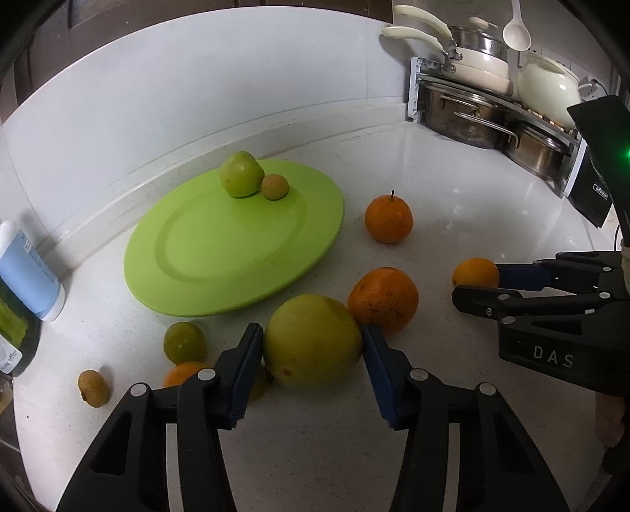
**Question:** distance from camera to the yellow-green apple located at x=313, y=341 (inches)?
**Answer:** 3.9 inches

**Question:** Am I right that the surface at x=399, y=144 is closer to the camera than the surface at x=188, y=305, or not? Reply YES or NO.
**Answer:** NO

**Question:** depth from camera for the surface at x=119, y=378
Give it in inches.
**Answer:** 5.0 inches

**Question:** Tell me how far it is between the surface at x=500, y=295 and the yellow-green apple located at x=313, y=341. Give it in inches.
**Answer:** 4.1 inches

**Question:** Quick one: depth of the green plate located at x=205, y=284 (inches)?
**Answer:** 6.6 inches

